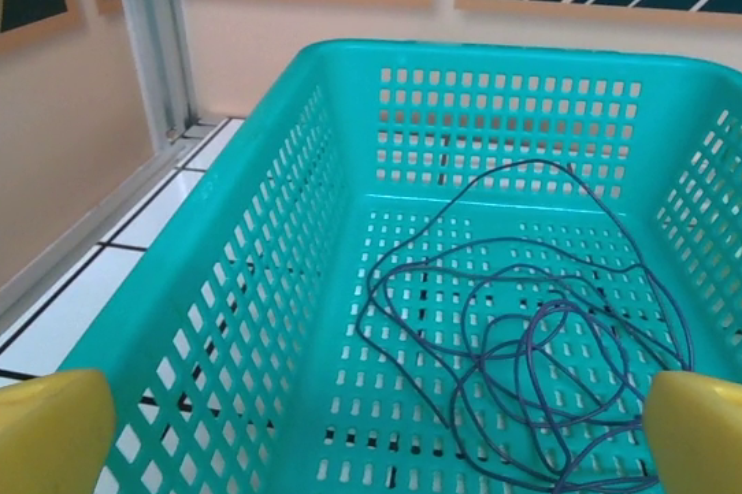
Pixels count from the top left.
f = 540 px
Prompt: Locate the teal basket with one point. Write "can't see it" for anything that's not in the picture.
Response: (333, 101)

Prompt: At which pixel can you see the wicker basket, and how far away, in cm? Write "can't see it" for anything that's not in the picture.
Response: can't see it

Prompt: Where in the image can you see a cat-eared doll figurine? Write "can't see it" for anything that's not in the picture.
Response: can't see it

